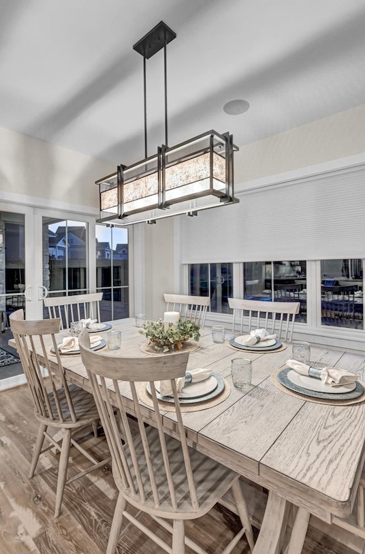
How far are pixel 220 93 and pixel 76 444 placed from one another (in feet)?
8.81

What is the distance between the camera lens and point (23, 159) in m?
3.08

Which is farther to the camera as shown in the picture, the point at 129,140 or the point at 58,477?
the point at 129,140

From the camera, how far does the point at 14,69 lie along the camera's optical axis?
2067mm

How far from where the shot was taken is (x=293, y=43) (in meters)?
1.78

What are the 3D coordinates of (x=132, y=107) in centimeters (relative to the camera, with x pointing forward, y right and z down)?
(252, -43, -147)

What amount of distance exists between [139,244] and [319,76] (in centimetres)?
282

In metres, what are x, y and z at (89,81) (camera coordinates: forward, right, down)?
(2.19, -0.69, -1.46)

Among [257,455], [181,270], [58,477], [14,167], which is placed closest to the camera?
[257,455]

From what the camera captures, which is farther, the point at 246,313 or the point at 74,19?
the point at 246,313

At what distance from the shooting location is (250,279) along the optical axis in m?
3.34

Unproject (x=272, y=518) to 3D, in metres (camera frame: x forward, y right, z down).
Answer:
(0.94, 0.30, 0.79)

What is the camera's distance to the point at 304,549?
126 centimetres

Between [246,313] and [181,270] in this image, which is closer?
[246,313]

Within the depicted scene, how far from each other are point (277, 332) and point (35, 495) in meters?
2.02

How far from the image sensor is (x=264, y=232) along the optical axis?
3126mm

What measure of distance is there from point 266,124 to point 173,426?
281cm

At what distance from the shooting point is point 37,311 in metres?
3.26

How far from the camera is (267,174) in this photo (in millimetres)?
3012

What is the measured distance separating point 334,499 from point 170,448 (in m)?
0.78

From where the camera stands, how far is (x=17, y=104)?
2515 millimetres

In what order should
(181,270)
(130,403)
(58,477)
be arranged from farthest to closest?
(181,270)
(58,477)
(130,403)

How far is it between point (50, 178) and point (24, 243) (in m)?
0.78
